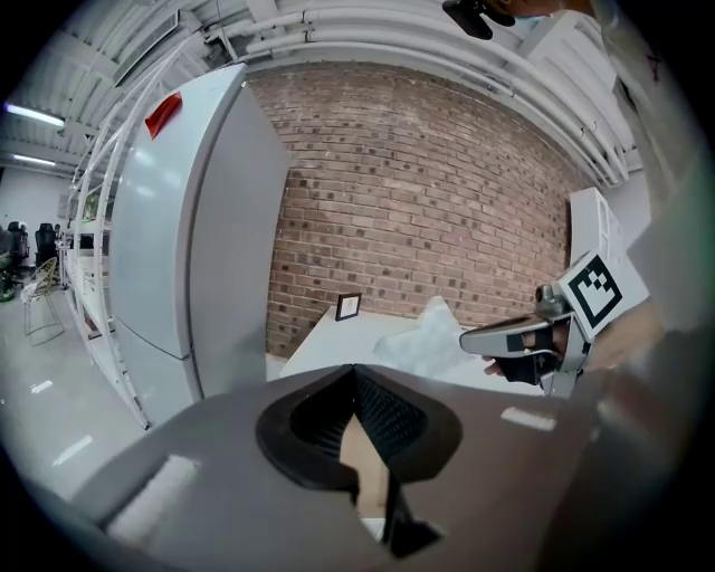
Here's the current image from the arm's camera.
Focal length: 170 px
Question: Can you see a brick wall? Yes or no?
Answer: Yes.

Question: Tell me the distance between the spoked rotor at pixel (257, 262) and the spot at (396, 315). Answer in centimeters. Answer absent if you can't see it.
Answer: absent

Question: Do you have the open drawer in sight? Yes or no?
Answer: No.

